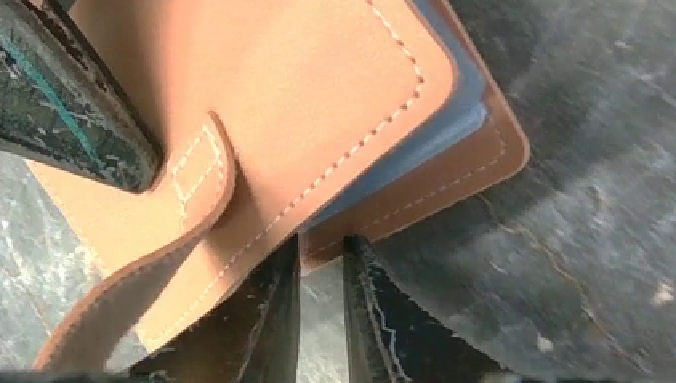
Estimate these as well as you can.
[request] How far away from the viewer does the surface at (282, 310) sit? No need to be exact.
[reply] 11 centimeters
[request] What's the distance from my viewpoint to the surface at (529, 64)? No need to be exact.
[reply] 13 centimeters
[request] Next, the distance between the surface at (465, 268) and the surface at (309, 180). No need to be exact.
[reply] 5 centimeters
[request] Distance of the surface at (644, 253) from the lens? No need to be exact.
[reply] 12 centimeters
[request] Camera distance of the surface at (309, 180)? No need to be exact.
[reply] 11 centimeters
[request] For this image, determine the depth of the surface at (154, 382). No need to be exact.
[reply] 7 centimeters
